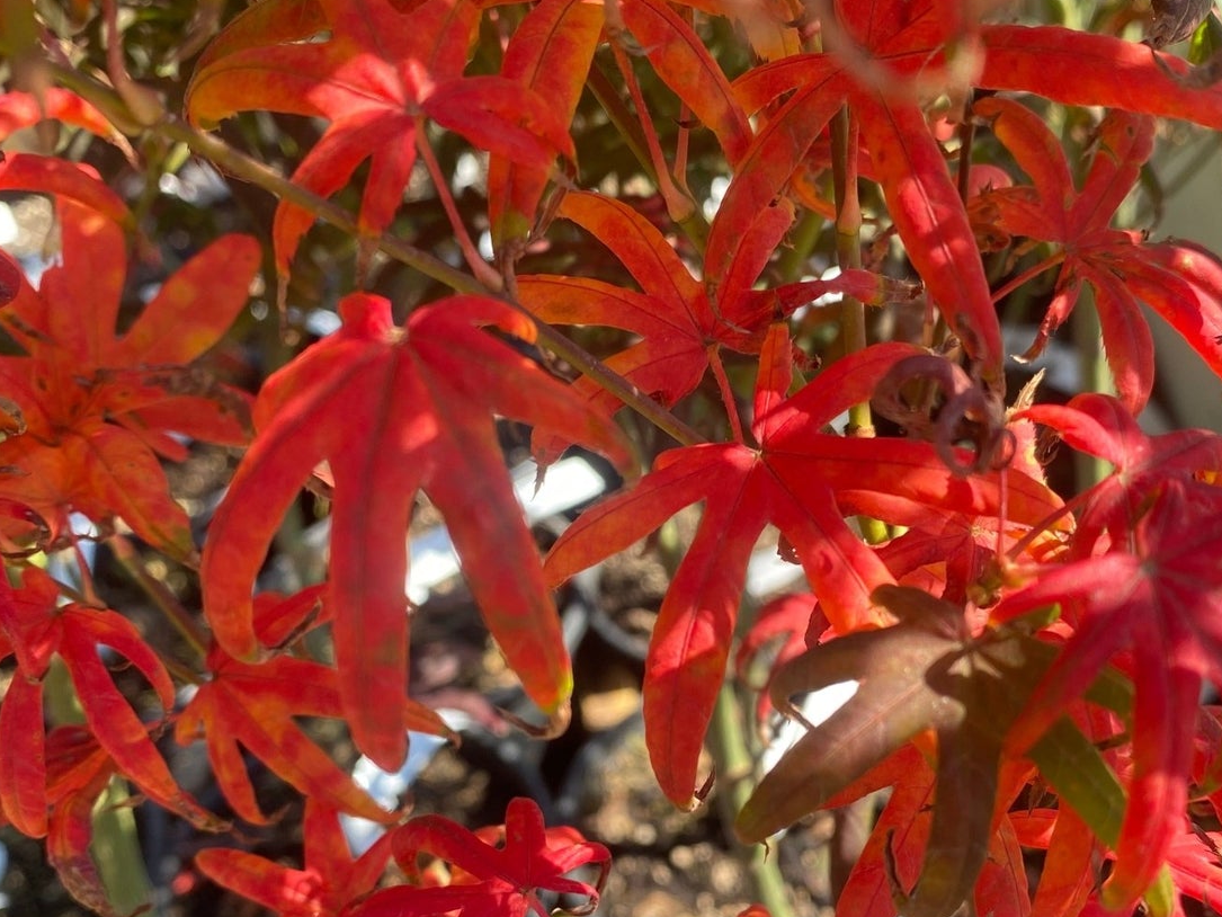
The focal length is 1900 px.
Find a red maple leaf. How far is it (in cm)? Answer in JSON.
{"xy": [1182, 635], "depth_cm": 30.7}
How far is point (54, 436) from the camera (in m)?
0.403
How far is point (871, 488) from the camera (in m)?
0.356
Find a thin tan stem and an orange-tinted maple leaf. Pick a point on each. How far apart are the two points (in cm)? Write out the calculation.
Thin tan stem: pixel (393, 249), depth ≈ 33.7 cm
Orange-tinted maple leaf: pixel (755, 500), depth ≈ 35.8 cm
Gap across the image ≈ 7.8 cm
Depth gap = 35.8 - 33.7 = 2.1 cm
Distance = sqrt(gap across the image^2 + depth gap^2) = sqrt(7.8^2 + 2.1^2) = 8.1 cm
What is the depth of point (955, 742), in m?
0.313
